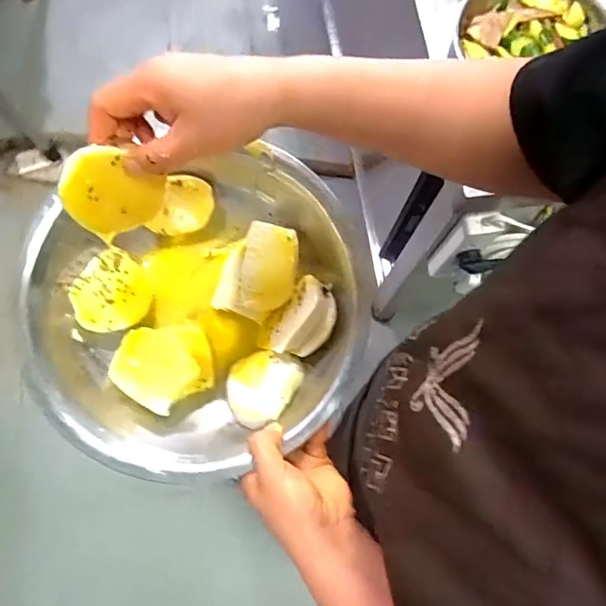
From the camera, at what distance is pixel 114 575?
1.531 meters

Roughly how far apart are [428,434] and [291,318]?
0.184 metres

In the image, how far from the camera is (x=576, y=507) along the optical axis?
199mm

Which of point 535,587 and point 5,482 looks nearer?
point 535,587

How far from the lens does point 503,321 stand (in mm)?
264

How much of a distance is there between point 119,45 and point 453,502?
6.143 feet

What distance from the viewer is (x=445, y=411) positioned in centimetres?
28.7

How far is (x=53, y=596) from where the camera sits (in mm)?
1498

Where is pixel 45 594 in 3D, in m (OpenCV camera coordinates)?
(-0.751, 0.850, 1.509)

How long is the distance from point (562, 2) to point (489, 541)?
71.6cm

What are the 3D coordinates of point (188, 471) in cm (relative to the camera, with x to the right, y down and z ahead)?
(-8.9, 13.1, 40.2)

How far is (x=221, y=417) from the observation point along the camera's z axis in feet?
1.487

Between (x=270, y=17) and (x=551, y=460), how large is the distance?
1667 millimetres

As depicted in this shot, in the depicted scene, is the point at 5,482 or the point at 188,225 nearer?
the point at 188,225

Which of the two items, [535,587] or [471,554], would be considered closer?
[535,587]

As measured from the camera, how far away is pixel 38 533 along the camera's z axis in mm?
1538

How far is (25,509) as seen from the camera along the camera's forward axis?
152.4 cm

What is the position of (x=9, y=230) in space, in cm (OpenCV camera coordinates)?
(-81.6, -20.2, 143.8)

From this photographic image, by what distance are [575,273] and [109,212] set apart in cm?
28.3

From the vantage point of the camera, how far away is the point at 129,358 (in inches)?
17.60

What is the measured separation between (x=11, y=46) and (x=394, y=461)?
197.7 centimetres

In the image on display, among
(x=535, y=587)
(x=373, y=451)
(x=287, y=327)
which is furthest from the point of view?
(x=287, y=327)

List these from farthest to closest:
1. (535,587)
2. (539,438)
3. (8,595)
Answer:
(8,595) > (539,438) > (535,587)
